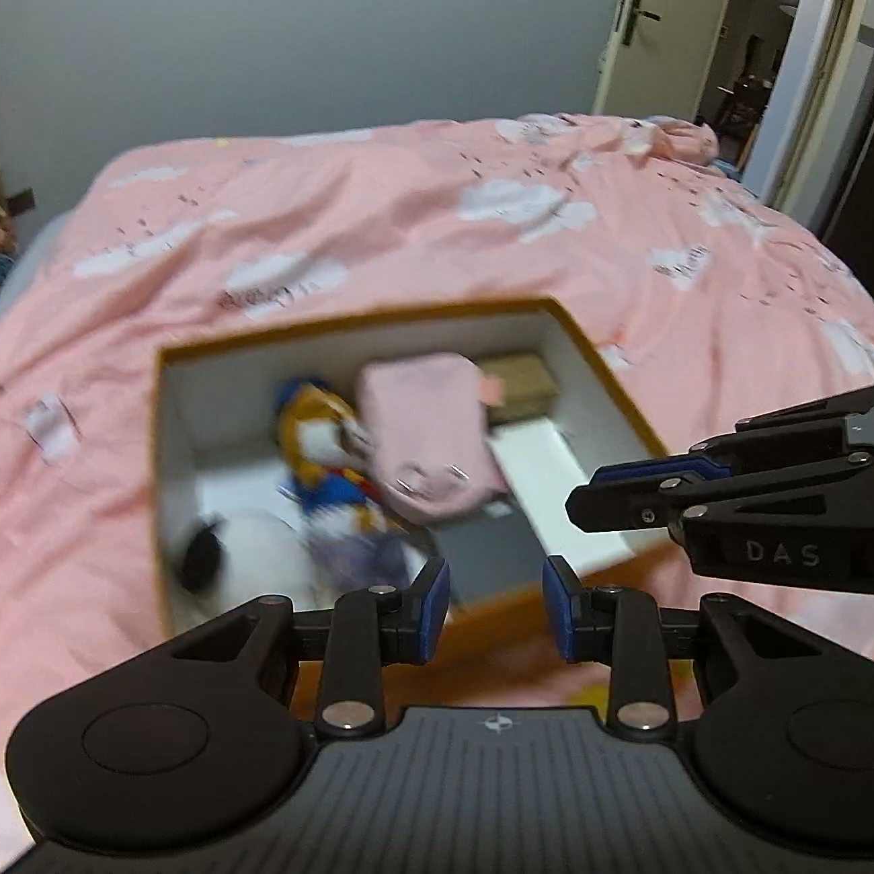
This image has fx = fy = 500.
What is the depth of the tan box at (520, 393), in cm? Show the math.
Actual size ≈ 5.3 cm
Edge pixels: (513, 356), (525, 419)
Apparent size = √((525 − 513)² + (419 − 356)²) = 64 px
Distance from the camera = focal length × actual size ÷ apparent size = 500 × 5.3 ÷ 64 = 41.4 cm
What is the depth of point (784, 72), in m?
2.17
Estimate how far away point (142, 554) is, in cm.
24.8
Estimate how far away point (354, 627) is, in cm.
8.7
